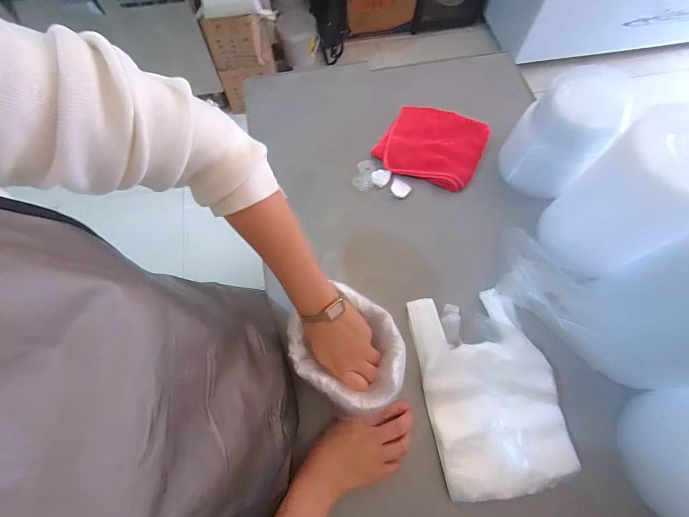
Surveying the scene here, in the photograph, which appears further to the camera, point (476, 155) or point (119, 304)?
point (476, 155)

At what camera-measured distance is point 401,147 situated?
620 mm

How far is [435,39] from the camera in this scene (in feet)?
6.639

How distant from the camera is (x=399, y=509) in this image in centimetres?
41.9

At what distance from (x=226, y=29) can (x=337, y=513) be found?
1.637 m

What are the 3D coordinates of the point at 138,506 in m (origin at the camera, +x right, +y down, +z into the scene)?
(-0.111, 0.133, 0.178)

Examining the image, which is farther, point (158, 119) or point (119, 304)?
point (158, 119)

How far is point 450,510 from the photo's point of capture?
1.356 ft

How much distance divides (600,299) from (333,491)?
0.450 m

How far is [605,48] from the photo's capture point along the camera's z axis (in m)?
1.855

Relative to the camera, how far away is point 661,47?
5.891 feet

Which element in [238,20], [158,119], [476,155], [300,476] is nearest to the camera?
[158,119]

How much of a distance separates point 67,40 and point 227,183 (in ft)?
0.445

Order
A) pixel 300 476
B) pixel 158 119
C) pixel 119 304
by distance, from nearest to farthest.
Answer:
1. pixel 119 304
2. pixel 158 119
3. pixel 300 476

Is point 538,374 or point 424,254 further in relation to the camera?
point 424,254

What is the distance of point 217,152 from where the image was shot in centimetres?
29.7

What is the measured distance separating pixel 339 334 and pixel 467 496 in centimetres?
25.5

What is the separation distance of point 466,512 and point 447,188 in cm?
48.4

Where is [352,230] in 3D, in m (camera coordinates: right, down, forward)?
(0.014, -0.049, 0.584)

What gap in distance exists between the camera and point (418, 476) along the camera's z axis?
0.433 meters

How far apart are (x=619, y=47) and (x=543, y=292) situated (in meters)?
2.231

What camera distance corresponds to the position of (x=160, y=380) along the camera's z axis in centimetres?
20.9

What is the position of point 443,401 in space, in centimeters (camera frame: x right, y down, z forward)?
(13.5, 19.5, 45.3)
